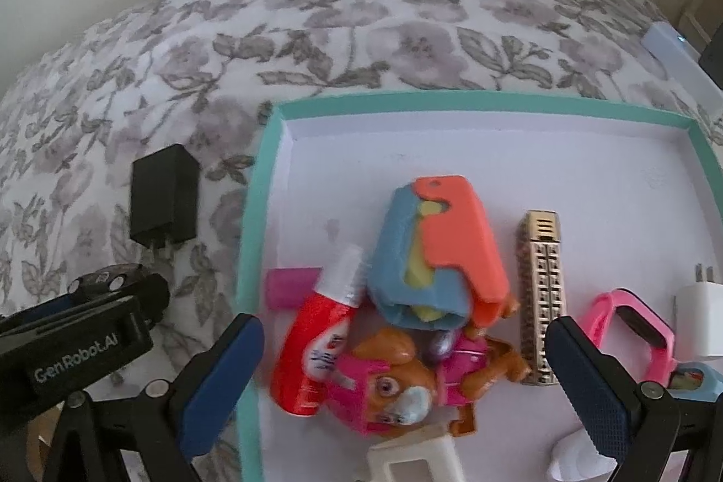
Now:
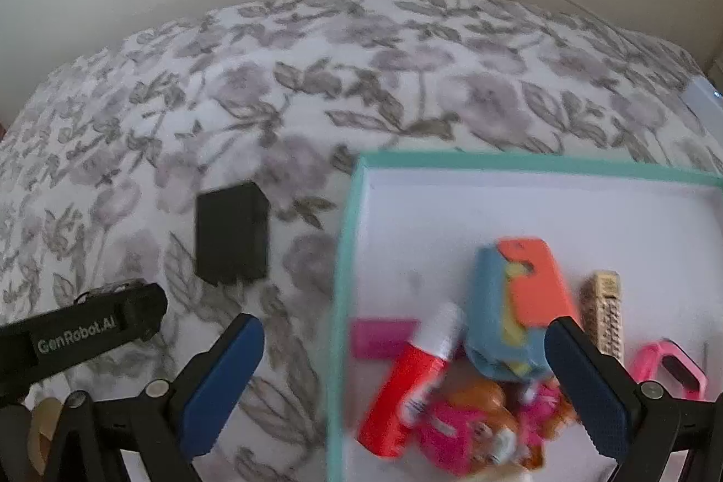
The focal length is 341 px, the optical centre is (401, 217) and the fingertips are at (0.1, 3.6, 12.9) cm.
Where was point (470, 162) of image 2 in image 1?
[387, 103]
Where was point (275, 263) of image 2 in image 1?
[203, 221]
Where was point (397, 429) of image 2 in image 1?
[307, 384]
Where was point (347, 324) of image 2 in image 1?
[260, 275]
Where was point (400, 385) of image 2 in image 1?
[303, 336]
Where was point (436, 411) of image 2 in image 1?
[339, 362]
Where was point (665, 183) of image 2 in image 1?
[617, 121]
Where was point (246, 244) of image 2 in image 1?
[170, 203]
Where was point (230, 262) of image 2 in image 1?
[158, 222]
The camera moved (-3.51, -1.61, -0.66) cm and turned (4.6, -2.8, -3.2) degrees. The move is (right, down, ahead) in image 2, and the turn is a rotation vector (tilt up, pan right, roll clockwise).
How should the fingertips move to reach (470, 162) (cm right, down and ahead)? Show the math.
In image 1: (387, 103)
Lens distortion: small
With the camera's turn undone = (387, 103) rotated by (-4.6, 2.8, 3.2) degrees = (409, 133)
Parallax in x = 409 - 470 = -61 px
Pixels from centre = 409 - 401 = 8 px
Depth = (focal length * move right - pixels from centre * move ahead) / parallax = (341 * (-3.51) - 8 * (-0.66)) / (-61) = (-1196.91 - (-5.28)) / (-61) = -1191.63 / (-61) = 19.5 cm
Right of the camera ~ 4.1 cm
Down from the camera ~ -3.2 cm
From the fingertips = (right, down, depth) - fingertips = (4.1, -3.2, 19.5) - (0.1, 3.6, 12.9) = (4.0, -6.8, 6.6) cm
Between the fingers? no
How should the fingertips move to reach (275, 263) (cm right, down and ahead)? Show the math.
In image 1: (203, 221)
Lens distortion: too large to triangulate
Estimated depth ~ 18.9 cm
Right of the camera ~ -7.4 cm
Down from the camera ~ 2.7 cm
From the fingertips = (right, down, depth) - fingertips = (-7.4, 2.7, 18.9) - (0.1, 3.6, 12.9) = (-7.5, -0.9, 6.0) cm
Between the fingers? no
